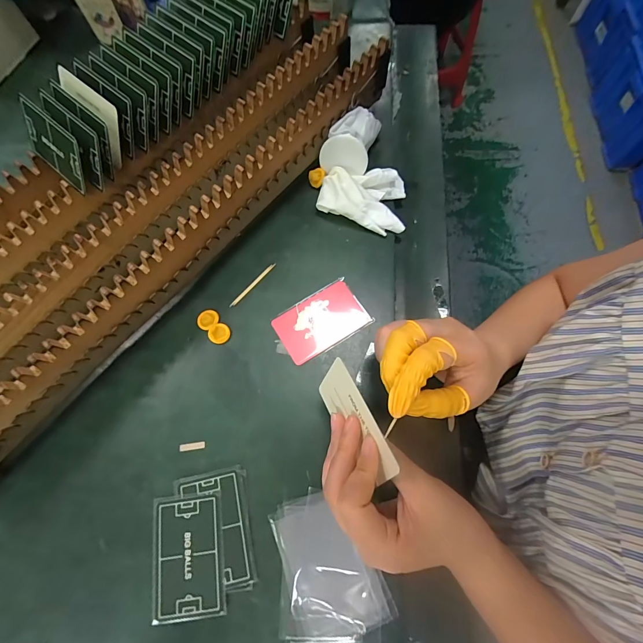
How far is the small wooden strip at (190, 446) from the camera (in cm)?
30.2
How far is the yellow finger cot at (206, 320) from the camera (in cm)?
33.5
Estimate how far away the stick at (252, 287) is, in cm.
34.8
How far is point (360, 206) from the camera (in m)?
0.348
